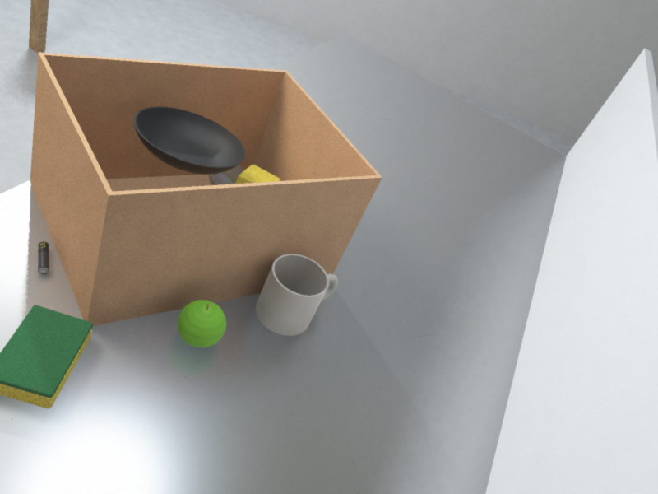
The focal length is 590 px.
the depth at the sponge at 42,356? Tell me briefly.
68.2 cm, roughly.
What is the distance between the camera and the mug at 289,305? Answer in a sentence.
That's 83.9 cm.
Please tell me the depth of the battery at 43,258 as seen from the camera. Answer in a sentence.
Its depth is about 80.5 cm.
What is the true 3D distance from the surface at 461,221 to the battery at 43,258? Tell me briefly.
Estimated: 85.3 cm.
